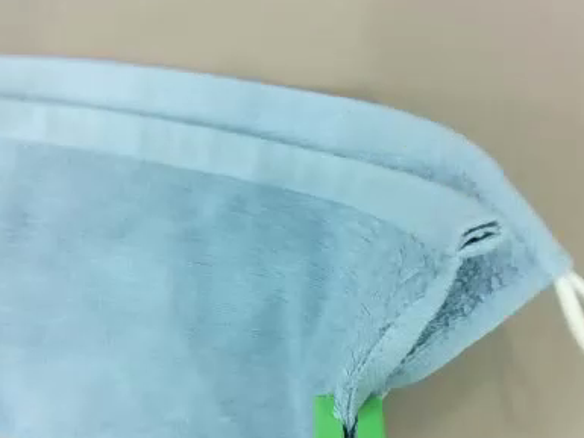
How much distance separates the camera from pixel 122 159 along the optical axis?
0.22 meters

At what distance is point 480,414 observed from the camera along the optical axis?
0.787 feet

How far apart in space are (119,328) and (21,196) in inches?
2.99

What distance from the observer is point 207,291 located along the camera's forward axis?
0.703ft

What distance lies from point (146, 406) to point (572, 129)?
231 mm

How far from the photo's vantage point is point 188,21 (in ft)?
0.75

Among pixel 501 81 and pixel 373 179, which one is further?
pixel 501 81

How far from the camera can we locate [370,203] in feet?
0.66

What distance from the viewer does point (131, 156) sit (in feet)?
0.73

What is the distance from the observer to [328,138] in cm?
20.8

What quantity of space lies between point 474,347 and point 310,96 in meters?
0.13

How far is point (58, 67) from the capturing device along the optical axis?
0.752 ft

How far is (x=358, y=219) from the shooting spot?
201 millimetres

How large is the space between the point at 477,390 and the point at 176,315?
0.14m

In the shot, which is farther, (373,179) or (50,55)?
(50,55)

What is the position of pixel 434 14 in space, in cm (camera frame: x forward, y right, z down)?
(22.5, 6.1, -9.1)

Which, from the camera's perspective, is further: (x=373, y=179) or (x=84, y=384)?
(x=84, y=384)

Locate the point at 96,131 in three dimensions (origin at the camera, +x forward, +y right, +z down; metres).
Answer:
(0.227, -0.085, -0.039)

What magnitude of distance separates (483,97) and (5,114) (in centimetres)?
21.6

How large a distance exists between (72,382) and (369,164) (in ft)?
0.55

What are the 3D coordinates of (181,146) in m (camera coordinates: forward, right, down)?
(0.216, -0.044, -0.029)
